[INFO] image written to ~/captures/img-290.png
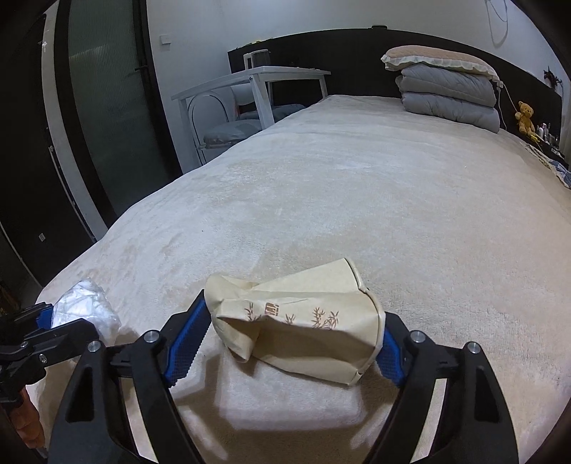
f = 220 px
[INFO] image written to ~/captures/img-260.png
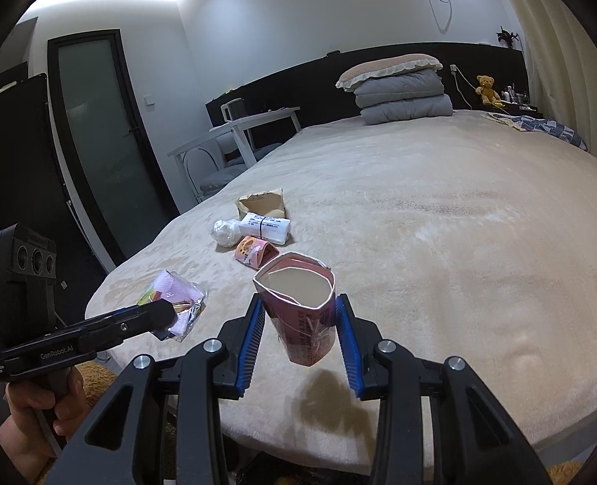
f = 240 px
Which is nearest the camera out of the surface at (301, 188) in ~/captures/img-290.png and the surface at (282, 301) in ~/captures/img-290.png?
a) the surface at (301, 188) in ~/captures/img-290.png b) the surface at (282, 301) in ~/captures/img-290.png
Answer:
b)
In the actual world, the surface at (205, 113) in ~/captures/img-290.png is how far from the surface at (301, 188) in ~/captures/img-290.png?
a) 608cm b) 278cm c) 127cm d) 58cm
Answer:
c)
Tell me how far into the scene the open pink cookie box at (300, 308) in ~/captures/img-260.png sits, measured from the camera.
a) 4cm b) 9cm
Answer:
b)
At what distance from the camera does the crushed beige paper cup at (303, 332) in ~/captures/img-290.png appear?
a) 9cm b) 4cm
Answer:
a)
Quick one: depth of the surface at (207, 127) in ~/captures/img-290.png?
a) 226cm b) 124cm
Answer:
b)
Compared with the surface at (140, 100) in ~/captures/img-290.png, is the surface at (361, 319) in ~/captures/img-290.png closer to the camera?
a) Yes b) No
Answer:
a)
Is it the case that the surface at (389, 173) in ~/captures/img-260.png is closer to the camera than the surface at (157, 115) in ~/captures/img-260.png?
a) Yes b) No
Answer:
a)
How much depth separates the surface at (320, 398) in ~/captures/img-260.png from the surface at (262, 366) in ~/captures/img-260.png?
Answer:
4cm
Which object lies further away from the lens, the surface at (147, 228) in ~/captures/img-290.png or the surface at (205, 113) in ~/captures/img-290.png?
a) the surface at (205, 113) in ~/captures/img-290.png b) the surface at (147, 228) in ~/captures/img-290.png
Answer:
a)
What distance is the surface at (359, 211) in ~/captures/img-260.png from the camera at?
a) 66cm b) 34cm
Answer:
b)
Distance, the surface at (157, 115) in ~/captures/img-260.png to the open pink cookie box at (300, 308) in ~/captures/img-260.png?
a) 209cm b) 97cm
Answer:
a)
